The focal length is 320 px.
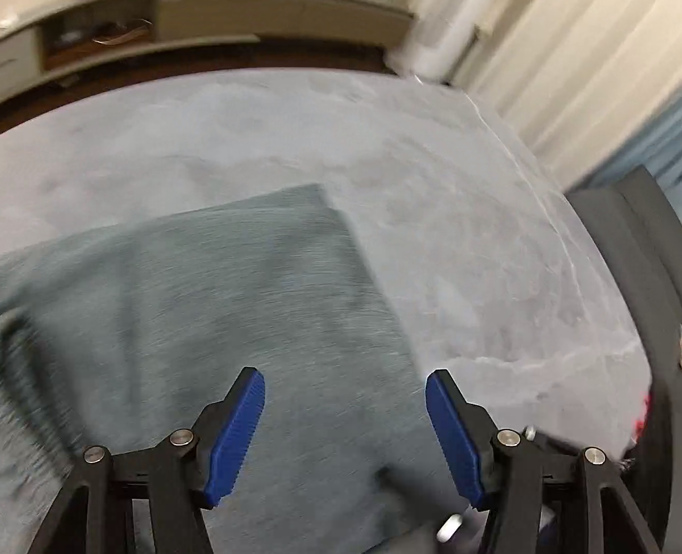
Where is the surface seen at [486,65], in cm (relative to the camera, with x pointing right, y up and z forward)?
(82.7, 123.4, 142.6)

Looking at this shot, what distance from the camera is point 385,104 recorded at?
1.416 ft

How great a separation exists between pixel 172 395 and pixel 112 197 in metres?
0.186

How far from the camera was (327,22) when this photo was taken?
1.101m

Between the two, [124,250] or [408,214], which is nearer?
[124,250]

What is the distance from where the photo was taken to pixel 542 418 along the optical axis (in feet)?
0.843

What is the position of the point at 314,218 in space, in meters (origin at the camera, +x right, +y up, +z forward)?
(-0.024, 0.052, 0.284)

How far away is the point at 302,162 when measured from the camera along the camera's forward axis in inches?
12.40

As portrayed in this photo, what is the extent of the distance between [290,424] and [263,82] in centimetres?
41.3

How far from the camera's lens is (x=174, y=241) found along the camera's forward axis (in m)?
0.233

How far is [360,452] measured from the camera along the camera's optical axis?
0.651 feet

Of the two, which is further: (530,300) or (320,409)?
(530,300)

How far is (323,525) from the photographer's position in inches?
6.54

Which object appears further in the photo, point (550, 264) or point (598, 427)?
point (550, 264)

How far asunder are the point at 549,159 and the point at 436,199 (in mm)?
1575

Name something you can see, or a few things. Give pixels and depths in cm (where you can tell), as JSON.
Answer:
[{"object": "long sideboard", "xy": [151, 22]}, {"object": "grey garment", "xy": [224, 333], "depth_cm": 21.1}, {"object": "dark chair", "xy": [660, 271]}]

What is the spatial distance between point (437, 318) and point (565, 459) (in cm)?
20.9

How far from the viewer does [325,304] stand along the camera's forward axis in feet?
0.807
